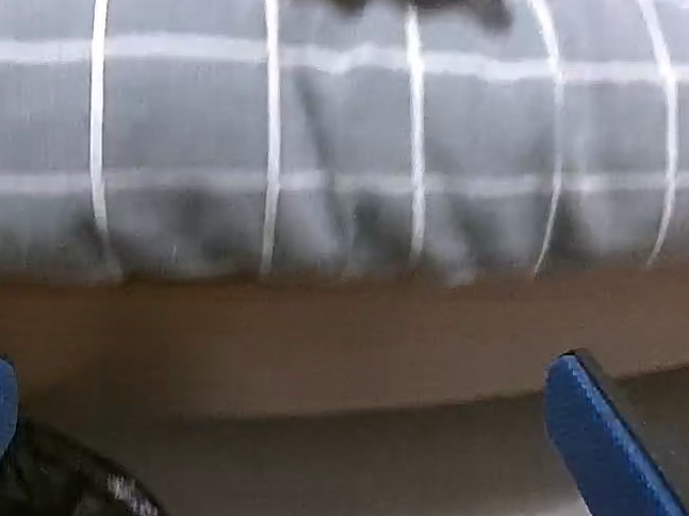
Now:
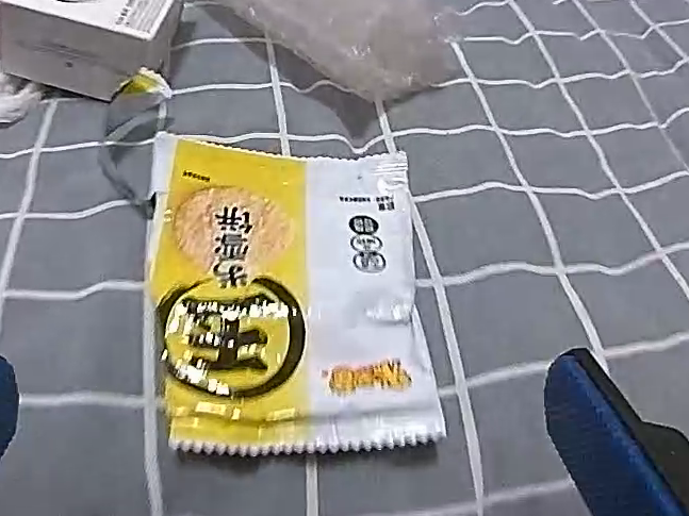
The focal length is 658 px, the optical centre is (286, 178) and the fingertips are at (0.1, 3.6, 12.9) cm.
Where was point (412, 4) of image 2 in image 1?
out of view
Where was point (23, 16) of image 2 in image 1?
out of view
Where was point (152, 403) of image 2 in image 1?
out of view
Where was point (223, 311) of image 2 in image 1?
out of view
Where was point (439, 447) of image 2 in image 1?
[518, 15]
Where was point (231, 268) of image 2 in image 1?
out of view
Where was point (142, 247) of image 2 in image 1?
out of view
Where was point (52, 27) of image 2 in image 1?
out of view
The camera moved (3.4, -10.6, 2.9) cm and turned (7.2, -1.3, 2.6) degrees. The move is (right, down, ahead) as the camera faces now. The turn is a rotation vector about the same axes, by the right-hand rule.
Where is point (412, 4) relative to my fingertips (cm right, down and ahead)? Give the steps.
Same point in image 1: out of view, so can't triangulate
Depth ≈ 26.2 cm
Right of the camera ≈ 5.2 cm
Down from the camera ≈ -7.2 cm
From the fingertips = (right, down, depth) − fingertips = (5.2, -7.2, 26.2) − (0.1, 3.6, 12.9) = (5.1, -10.8, 13.3) cm
Between the fingers? no
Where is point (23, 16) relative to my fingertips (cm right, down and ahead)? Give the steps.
Same point in image 1: out of view, so can't triangulate
Depth ≈ 25.1 cm
Right of the camera ≈ -10.9 cm
Down from the camera ≈ -6.7 cm
From the fingertips = (right, down, depth) − fingertips = (-10.9, -6.7, 25.1) − (0.1, 3.6, 12.9) = (-11.0, -10.3, 12.2) cm
Between the fingers? no
